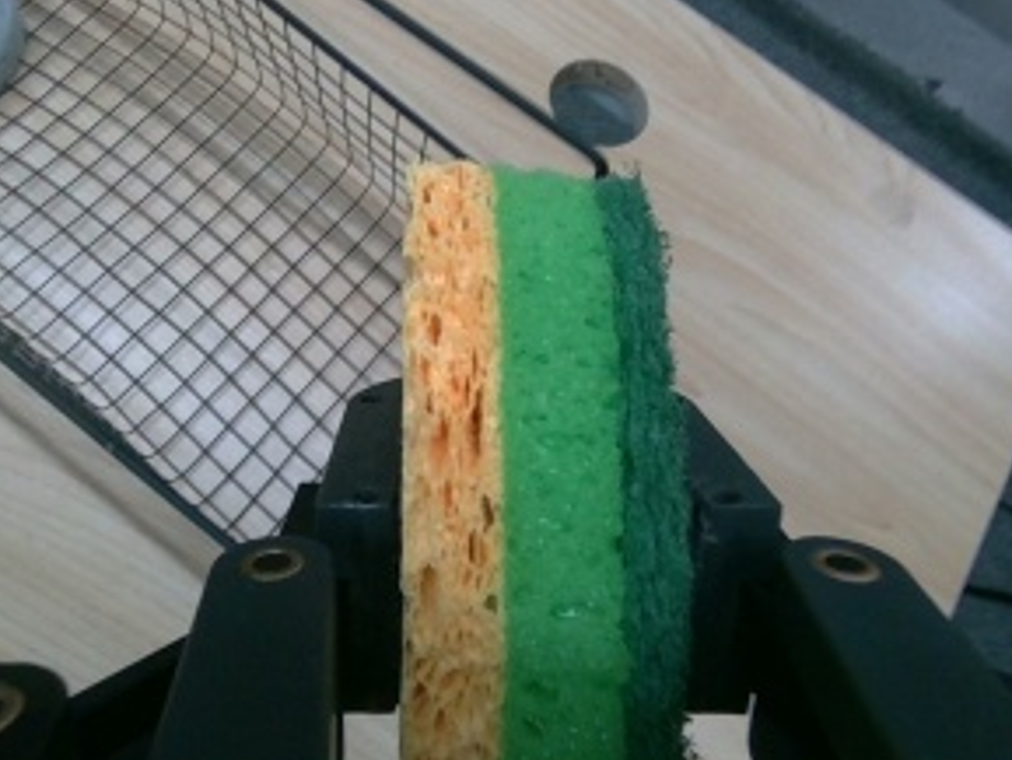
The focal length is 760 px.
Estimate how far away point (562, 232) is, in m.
0.07
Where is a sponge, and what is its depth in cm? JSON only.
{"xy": [548, 576], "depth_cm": 6.6}
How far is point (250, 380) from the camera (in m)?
0.29
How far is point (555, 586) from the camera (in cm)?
6.6
